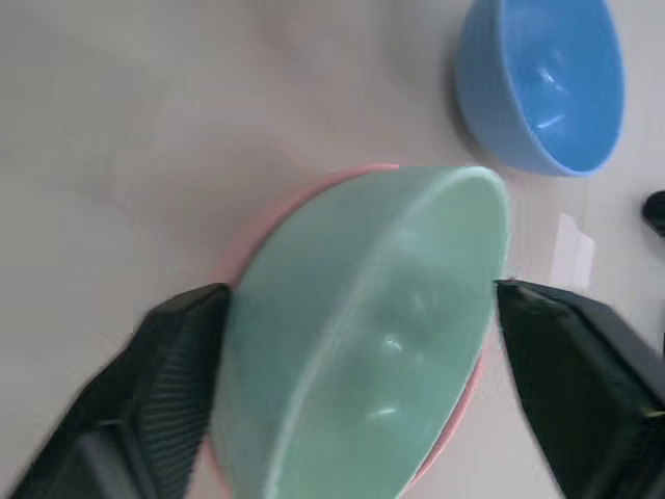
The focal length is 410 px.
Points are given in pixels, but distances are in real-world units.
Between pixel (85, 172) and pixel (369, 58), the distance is 151mm.
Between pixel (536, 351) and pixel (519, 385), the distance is 13mm.
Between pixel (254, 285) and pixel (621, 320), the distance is 73mm.
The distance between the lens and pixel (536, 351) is 79mm.
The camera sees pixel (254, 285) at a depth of 97mm.
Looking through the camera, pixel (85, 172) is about 149mm away.
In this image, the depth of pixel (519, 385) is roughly 88mm.
